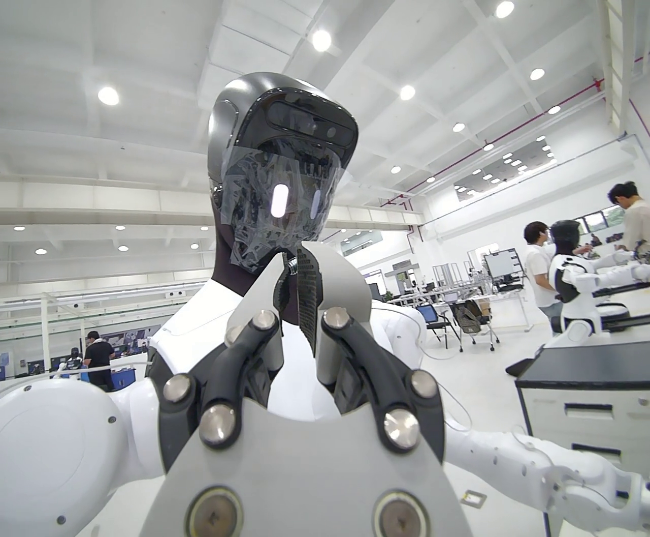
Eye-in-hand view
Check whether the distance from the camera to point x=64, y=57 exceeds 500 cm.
No
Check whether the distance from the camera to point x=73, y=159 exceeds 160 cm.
Yes
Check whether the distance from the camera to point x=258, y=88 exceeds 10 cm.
Yes
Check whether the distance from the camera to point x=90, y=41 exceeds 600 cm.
No
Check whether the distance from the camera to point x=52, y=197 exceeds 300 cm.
Yes
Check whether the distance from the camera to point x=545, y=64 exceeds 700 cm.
No
